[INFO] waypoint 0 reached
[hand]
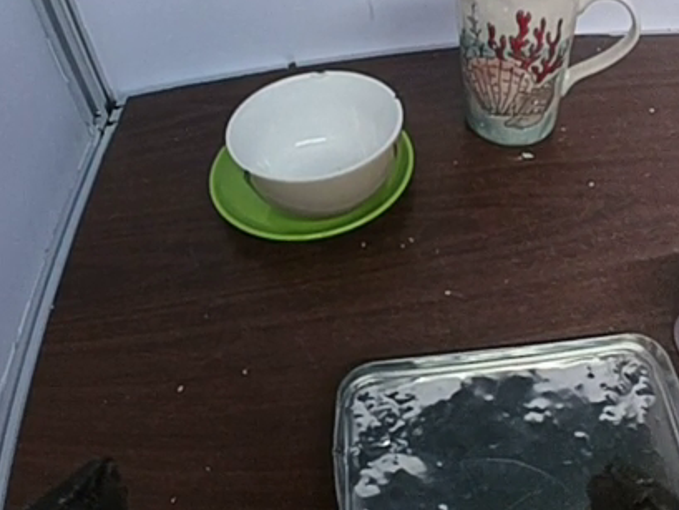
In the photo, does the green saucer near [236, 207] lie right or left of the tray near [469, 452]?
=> Left
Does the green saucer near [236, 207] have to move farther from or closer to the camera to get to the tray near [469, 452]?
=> Closer
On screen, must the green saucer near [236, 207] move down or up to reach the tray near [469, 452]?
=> Down
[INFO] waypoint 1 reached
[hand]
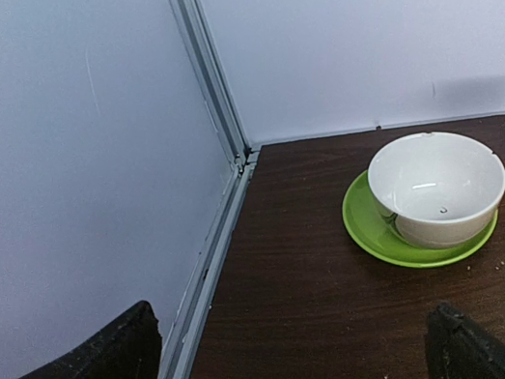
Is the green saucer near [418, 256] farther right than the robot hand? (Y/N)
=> Y
